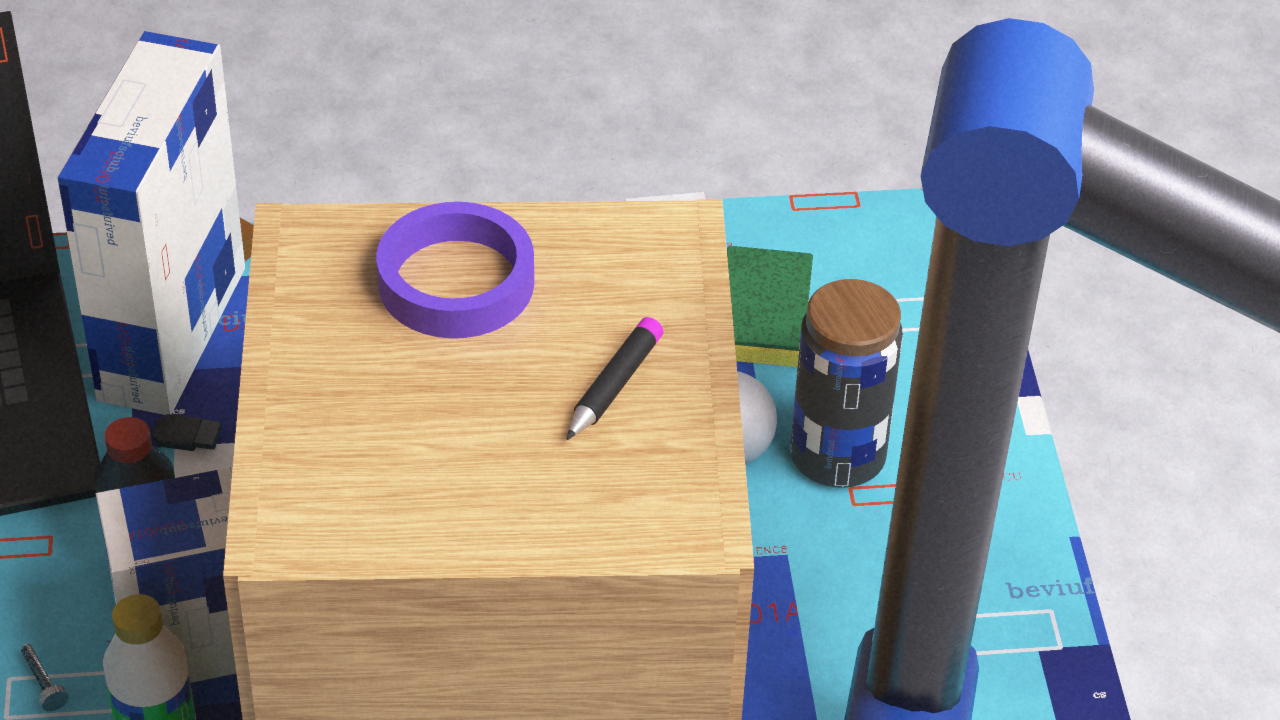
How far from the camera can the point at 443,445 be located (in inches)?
63.43

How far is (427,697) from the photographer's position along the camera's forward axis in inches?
63.81

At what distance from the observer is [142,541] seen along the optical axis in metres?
1.747

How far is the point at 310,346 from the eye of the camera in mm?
1665

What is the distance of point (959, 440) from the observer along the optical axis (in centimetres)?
151.5

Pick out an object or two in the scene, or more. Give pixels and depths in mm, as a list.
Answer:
- jar [846,382]: 1915 mm
- bottle [146,665]: 1720 mm

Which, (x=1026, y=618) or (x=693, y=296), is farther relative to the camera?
(x=1026, y=618)

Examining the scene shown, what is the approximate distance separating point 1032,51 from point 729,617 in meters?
0.393

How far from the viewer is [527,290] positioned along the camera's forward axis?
1685 millimetres

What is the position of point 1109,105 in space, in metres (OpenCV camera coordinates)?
(0.556, -0.301, 3.231)

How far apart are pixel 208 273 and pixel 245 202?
1033 mm

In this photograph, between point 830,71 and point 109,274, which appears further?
point 830,71

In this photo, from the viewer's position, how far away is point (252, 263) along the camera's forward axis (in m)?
1.713

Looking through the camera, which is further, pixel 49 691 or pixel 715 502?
pixel 49 691

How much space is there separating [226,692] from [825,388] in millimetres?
466

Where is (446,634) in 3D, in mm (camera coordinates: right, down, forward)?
(-112, 159, 1578)

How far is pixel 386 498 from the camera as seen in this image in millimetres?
1581

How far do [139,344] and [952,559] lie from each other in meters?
0.687
